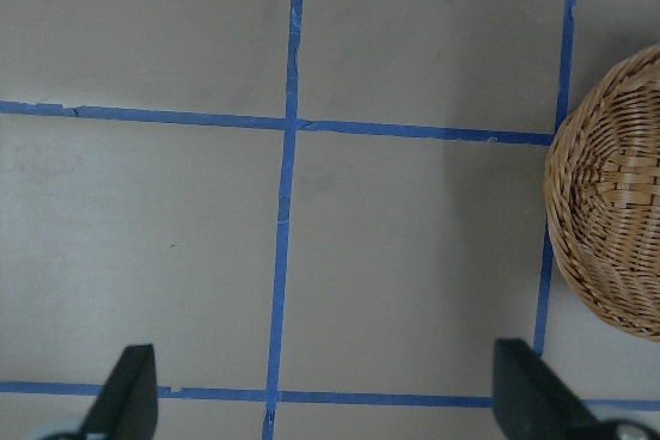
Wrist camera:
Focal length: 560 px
Give the depth of the wicker basket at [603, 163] relative to the camera. Approximately 0.476 m.
Calculate the end-effector-frame translation, excluding approach, that aligns the gripper with the wicker basket. That's 0.265 m right and 0.015 m up.
